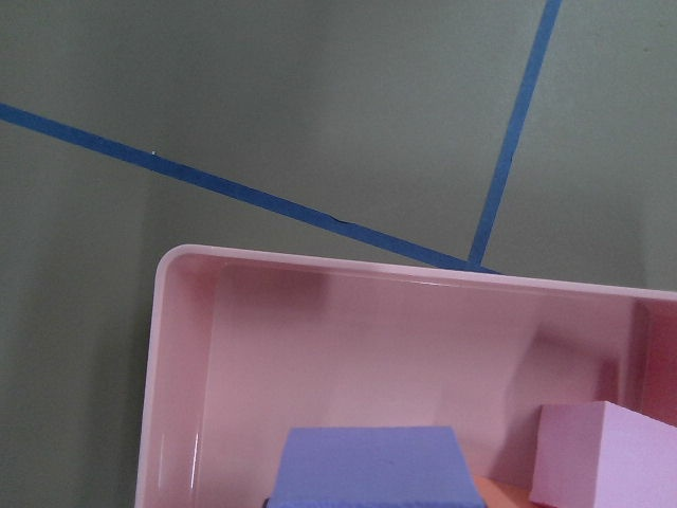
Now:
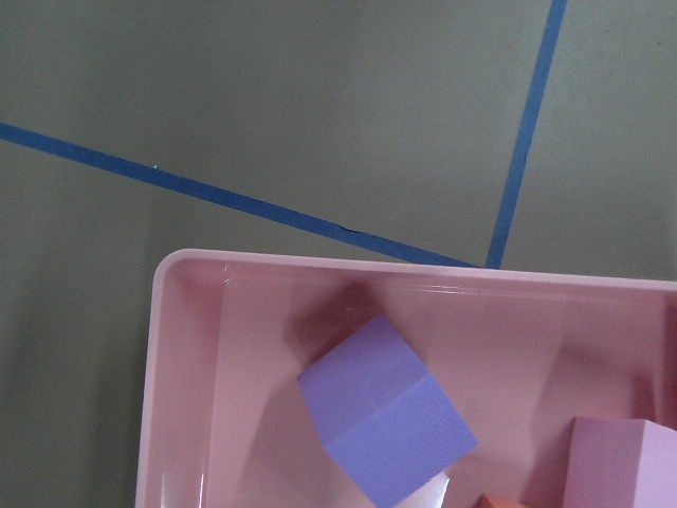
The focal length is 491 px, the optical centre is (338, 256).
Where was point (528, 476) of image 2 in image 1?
[497, 454]
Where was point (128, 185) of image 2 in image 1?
[126, 171]
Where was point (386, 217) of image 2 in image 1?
[376, 210]
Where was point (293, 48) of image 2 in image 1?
[291, 39]
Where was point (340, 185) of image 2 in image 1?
[332, 178]
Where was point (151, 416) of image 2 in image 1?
[153, 399]
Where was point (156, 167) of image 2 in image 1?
[153, 153]
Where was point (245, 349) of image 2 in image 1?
[238, 332]
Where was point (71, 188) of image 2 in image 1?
[70, 172]
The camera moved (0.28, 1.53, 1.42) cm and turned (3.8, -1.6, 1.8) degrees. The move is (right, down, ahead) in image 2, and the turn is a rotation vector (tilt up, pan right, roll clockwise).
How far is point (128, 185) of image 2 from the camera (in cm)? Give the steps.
In image 1: (126, 171)
Lens distortion: small
Without the rotation = (126, 171) rotated by (-3.8, 1.6, -1.8) degrees = (142, 211)
Disparity in y = 211 - 185 = 26 px
Pixels from centre = 211 - 256 = -45 px
Depth = (focal length * move down - pixels from centre * move ahead) / disparity = (491 * 1.53 - (-45) * 1.42) / 26 = (751.23 - (-63.9)) / 26 = 815.13 / 26 = 31.4 cm
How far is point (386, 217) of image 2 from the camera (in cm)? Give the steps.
In image 1: (376, 210)
Lens distortion: small
Without the rotation = (376, 210) rotated by (-3.8, 1.6, -1.8) degrees = (389, 241)
Disparity in y = 241 - 217 = 24 px
Pixels from centre = 241 - 256 = -15 px
Depth = (focal length * move down - pixels from centre * move ahead) / disparity = (491 * 1.53 - (-15) * 1.42) / 24 = (751.23 - (-21.3)) / 24 = 772.53 / 24 = 32.2 cm
